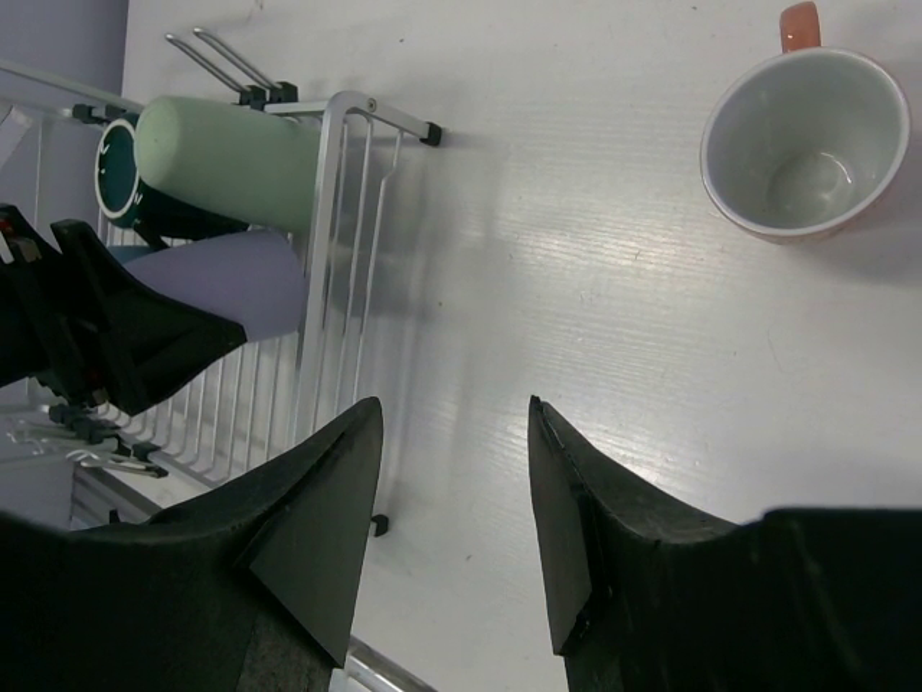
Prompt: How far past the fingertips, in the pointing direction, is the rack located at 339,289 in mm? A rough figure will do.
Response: 247 millimetres.

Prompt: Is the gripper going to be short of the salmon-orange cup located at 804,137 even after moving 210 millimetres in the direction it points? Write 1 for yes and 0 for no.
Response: 0

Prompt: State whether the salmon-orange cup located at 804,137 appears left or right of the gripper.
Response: Right.

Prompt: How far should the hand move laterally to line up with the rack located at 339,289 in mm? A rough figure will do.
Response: Left by 105 millimetres.

